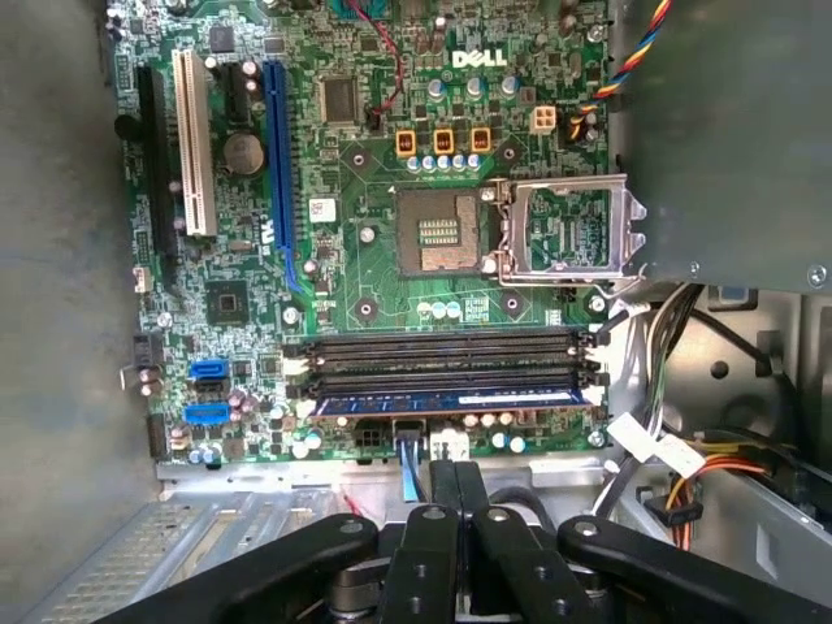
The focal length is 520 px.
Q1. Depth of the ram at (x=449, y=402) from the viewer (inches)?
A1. That's 10.0 in.

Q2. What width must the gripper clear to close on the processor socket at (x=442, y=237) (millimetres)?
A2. 41 mm, roughly.

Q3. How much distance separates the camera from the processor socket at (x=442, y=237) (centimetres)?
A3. It's 26.2 cm away.

